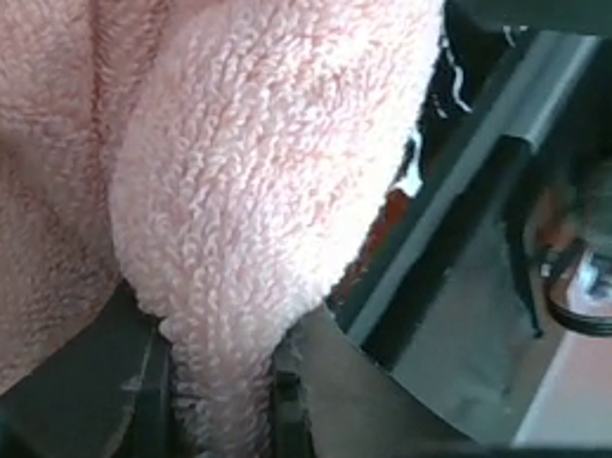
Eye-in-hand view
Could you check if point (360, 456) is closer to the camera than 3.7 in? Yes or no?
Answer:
yes
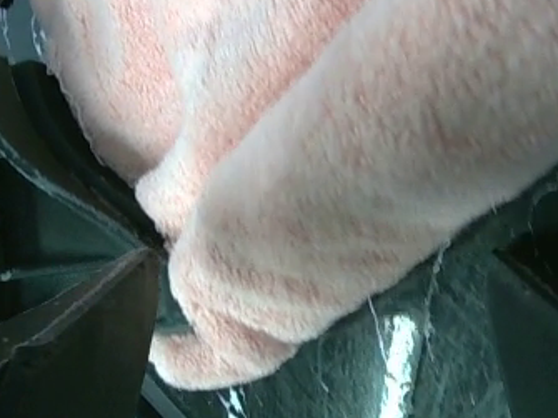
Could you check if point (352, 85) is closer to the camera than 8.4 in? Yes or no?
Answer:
yes
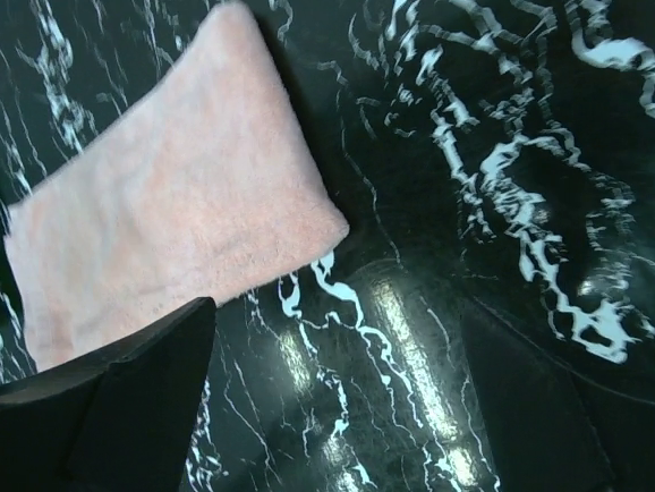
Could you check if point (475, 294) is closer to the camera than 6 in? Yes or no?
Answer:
no
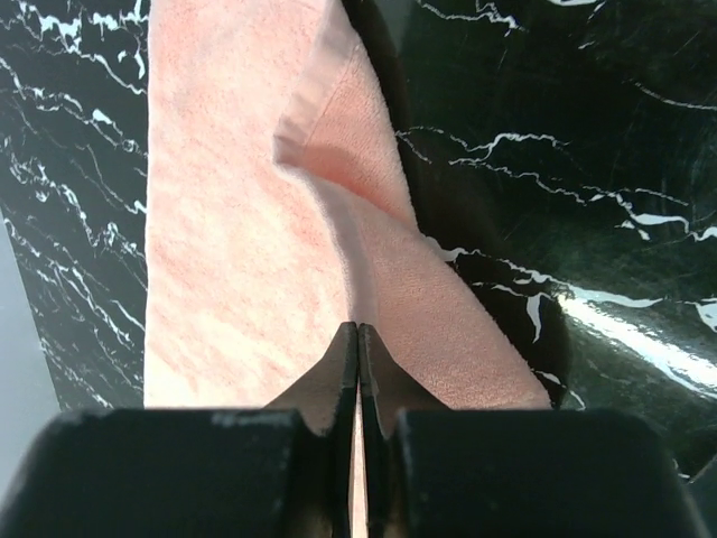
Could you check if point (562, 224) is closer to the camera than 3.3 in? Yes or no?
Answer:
no
